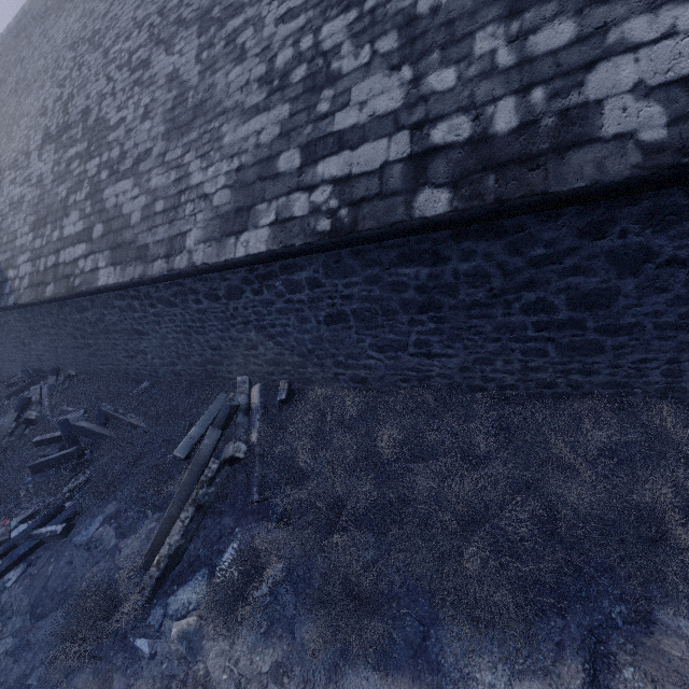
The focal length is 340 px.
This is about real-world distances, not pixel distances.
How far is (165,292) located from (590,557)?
6456 millimetres

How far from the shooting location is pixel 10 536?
19.9ft

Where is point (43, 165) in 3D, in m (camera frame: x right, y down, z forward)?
(-7.03, -4.19, 8.05)

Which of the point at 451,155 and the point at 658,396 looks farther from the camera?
the point at 658,396

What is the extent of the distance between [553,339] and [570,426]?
1065mm

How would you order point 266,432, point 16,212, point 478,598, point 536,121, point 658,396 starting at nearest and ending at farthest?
point 536,121, point 478,598, point 658,396, point 266,432, point 16,212

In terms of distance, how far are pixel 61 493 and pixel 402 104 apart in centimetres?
819

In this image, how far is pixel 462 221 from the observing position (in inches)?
120

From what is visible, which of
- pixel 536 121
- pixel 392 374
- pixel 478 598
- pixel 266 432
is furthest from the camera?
pixel 266 432

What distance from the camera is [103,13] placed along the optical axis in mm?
7641

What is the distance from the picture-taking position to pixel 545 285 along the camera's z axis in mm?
3328

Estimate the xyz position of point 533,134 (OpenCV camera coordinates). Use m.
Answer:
(1.51, -1.68, 2.76)

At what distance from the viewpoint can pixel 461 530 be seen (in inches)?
126

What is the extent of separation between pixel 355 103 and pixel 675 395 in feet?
14.9

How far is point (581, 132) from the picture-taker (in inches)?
102

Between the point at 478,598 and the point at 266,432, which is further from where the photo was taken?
the point at 266,432

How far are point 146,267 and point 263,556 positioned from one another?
4426 millimetres

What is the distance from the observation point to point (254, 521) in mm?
4676

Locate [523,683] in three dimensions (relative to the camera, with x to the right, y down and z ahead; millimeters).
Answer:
(1396, 2637, 2684)

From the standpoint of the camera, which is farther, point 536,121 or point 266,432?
point 266,432

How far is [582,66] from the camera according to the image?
104 inches

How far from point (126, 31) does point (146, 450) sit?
8.32 meters

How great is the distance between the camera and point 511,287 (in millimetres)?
3467
